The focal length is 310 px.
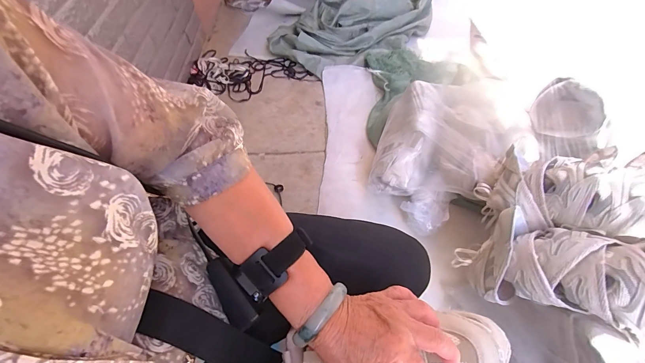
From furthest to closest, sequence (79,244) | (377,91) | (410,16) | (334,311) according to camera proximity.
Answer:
1. (410,16)
2. (377,91)
3. (334,311)
4. (79,244)

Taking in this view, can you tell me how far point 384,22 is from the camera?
135.3 cm

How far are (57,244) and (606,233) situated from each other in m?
0.79

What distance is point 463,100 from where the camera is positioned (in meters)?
0.90

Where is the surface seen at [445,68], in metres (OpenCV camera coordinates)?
(0.486, -0.447, 1.219)

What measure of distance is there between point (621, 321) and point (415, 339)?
49.4 centimetres

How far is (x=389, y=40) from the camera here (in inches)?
53.44

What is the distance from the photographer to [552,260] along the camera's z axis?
0.55 metres

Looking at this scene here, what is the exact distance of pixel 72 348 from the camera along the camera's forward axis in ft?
0.46

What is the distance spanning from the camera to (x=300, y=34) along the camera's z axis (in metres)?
1.31

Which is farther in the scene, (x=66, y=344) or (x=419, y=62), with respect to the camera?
(x=419, y=62)

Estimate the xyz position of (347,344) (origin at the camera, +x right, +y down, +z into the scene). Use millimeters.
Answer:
(21, 135, 255)

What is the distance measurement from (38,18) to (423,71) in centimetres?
116.6

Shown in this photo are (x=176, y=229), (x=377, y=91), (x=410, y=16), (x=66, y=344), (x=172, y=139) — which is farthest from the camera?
(x=410, y=16)

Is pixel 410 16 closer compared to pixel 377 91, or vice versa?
pixel 377 91

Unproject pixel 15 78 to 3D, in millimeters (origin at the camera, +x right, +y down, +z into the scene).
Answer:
(-144, -48, 144)

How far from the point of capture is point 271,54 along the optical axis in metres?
1.31

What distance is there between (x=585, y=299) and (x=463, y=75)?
867 mm

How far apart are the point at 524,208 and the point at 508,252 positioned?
106 millimetres

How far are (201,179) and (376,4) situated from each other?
4.518 feet

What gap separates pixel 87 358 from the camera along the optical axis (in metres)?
0.14

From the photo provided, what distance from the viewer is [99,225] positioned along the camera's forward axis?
0.577ft

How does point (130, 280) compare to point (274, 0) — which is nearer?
point (130, 280)
